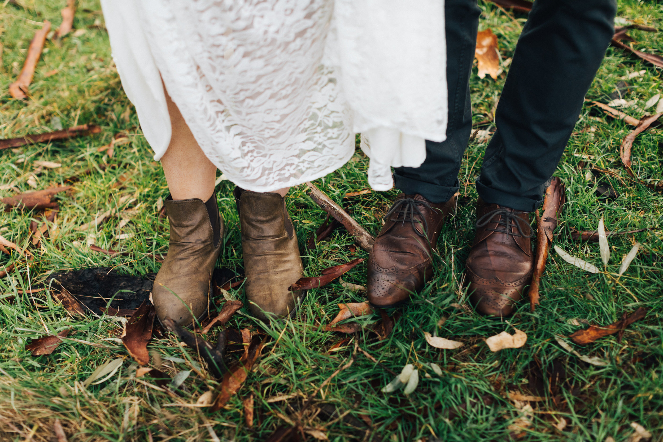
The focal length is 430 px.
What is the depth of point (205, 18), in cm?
50.4
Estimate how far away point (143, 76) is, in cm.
54.6
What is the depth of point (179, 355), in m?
0.668
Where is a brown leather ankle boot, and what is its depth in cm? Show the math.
Pixel: (189, 259)
Edges: (177, 322), (199, 200)
Span in the image = sqrt((199 - 177)**2 + (322 - 200)**2) = 124 px
Real span ~ 20.8 cm
Distance = focal length * real span / span in the image = 430 * 20.8 / 124 = 72.1 cm
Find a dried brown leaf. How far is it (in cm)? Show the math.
Pixel: (324, 276)
Edges: (289, 289), (363, 259)
Span in the image = sqrt((363 - 289)**2 + (289 - 259)**2) = 80 px
Real span ~ 13.6 cm
Distance = focal length * real span / span in the image = 430 * 13.6 / 80 = 73.1 cm
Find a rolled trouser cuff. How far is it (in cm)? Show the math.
Pixel: (507, 199)
Edges: (476, 191), (537, 207)
Span in the image = sqrt((537 - 476)**2 + (207 - 191)**2) = 63 px
Real span ~ 10.5 cm
Distance = focal length * real span / span in the image = 430 * 10.5 / 63 = 71.7 cm
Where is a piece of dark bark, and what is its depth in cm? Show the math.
Pixel: (546, 233)
Edges: (532, 310), (557, 178)
Span in the image = sqrt((557 - 532)**2 + (310 - 178)**2) = 134 px
Real span ~ 23.5 cm
Distance = focal length * real span / span in the image = 430 * 23.5 / 134 = 75.4 cm
